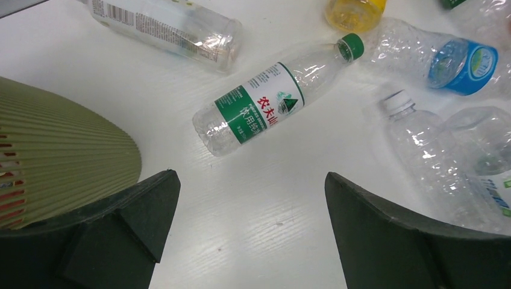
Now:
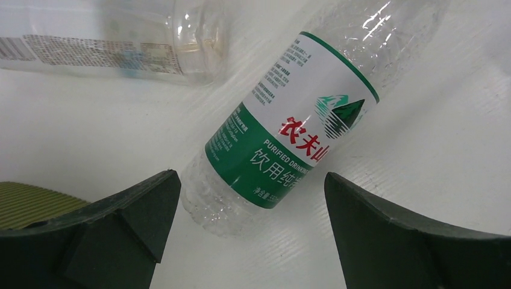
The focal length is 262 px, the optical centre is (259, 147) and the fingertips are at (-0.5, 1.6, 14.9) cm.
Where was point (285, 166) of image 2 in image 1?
[255, 119]
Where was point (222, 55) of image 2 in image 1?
[232, 60]
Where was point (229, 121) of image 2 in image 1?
[232, 92]
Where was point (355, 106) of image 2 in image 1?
[293, 101]
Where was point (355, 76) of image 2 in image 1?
[297, 89]
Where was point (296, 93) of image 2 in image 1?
[269, 86]
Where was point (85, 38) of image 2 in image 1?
[172, 26]
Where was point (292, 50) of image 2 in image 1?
[272, 68]
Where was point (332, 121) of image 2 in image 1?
[282, 104]
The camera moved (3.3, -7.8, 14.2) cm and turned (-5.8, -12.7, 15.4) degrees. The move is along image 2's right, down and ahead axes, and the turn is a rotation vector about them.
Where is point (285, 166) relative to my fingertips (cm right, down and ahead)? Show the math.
Same point in image 1: (255, 119)
Lens distortion: small
With the camera's turn undone = (255, 119) rotated by (5.8, 12.7, -15.4) degrees = (302, 85)
Parallax in y = 85 - 166 = -81 px
Pixels from centre = 85 - 147 = -62 px
Depth = (focal length * move down - pixels from centre * move ahead) / parallax = (262 * (-7.8) - (-62) * 14.2) / (-81) = (-2043.6 - (-880.4)) / (-81) = -1163.2 / (-81) = 14.4 cm
Right of the camera = (x - centre x) * depth / focal length = (285 - 259) * 14.4 / 262 = 1.4 cm
Down from the camera = (y - centre y) * depth / focal length = (166 - 147) * 14.4 / 262 = 1.0 cm
From the fingertips = (right, down, depth) - fingertips = (1.4, 1.0, 14.4) - (-0.5, 1.6, 14.9) = (1.9, -0.6, -0.5) cm
Would the fingertips close on that exact spot? yes
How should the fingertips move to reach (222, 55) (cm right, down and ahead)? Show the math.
Same point in image 1: (232, 60)
Lens distortion: small
With the camera's turn undone = (232, 60) rotated by (5.8, 12.7, -15.4) degrees = (263, 33)
Parallax in x = 263 - 222 = 41 px
Pixels from centre = 263 - 259 = 4 px
Depth = (focal length * move right - pixels from centre * move ahead) / parallax = (262 * 3.3 - 4 * 14.2) / 41 = (864.6 - 56.8) / 41 = 807.8 / 41 = 19.7 cm
Right of the camera = (x - centre x) * depth / focal length = (222 - 259) * 19.7 / 262 = -2.8 cm
Down from the camera = (y - centre y) * depth / focal length = (55 - 147) * 19.7 / 262 = -6.9 cm
From the fingertips = (right, down, depth) - fingertips = (-2.8, -6.9, 19.7) - (-0.5, 1.6, 14.9) = (-2.3, -8.5, 4.8) cm
Would the fingertips close on that exact spot? no
